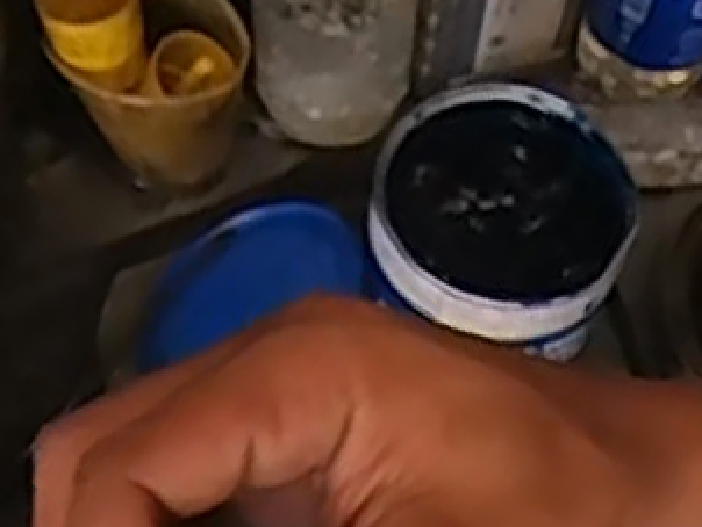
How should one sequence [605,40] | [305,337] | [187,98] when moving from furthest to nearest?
[605,40]
[187,98]
[305,337]

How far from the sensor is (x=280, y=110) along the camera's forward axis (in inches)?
26.93

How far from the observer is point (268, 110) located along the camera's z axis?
687mm

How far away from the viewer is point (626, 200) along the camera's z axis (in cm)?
58.2

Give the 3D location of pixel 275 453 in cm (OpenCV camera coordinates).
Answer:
(-1.4, 3.4, 26.8)

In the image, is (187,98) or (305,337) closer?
(305,337)

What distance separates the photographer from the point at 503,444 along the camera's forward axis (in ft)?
0.91

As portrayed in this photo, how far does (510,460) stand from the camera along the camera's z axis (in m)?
0.28

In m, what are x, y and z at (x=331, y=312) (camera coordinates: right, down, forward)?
(-0.004, 0.009, 0.278)

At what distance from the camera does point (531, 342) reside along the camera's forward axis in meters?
0.57

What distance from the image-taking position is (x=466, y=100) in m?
0.59

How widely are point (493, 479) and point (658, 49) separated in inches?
17.18

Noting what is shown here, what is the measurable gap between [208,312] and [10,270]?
0.09 meters

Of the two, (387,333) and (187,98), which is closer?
(387,333)

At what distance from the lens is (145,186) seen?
26.75 inches

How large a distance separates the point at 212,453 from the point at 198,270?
1.210 ft

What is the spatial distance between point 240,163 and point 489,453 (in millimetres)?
423

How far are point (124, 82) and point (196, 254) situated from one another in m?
0.08

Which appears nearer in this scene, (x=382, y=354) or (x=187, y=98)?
(x=382, y=354)

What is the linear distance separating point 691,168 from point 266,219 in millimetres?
194

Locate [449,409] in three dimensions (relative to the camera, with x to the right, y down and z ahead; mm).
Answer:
(18, 27, 275)

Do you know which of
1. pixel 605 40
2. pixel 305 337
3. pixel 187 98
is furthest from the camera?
pixel 605 40

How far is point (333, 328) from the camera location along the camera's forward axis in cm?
27.4
